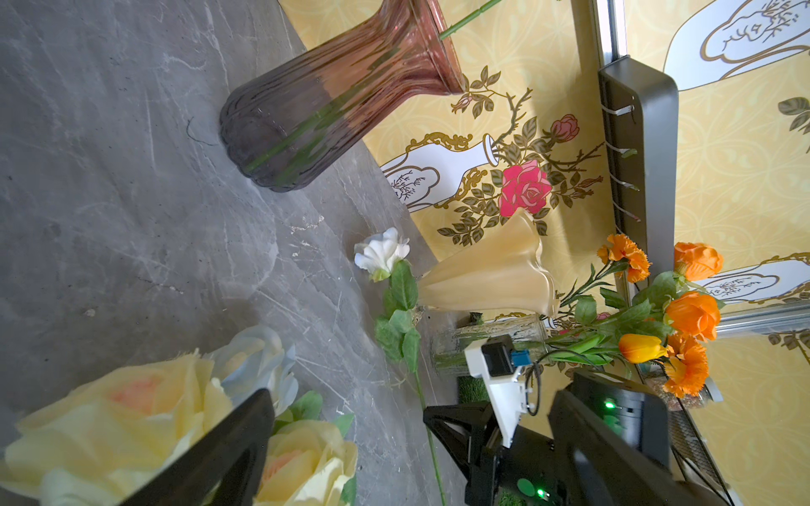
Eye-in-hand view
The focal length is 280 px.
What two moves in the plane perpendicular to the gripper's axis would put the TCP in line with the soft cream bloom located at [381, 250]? left by 1.3 in, then down by 3.4 in
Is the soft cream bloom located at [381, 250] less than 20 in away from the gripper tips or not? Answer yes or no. yes
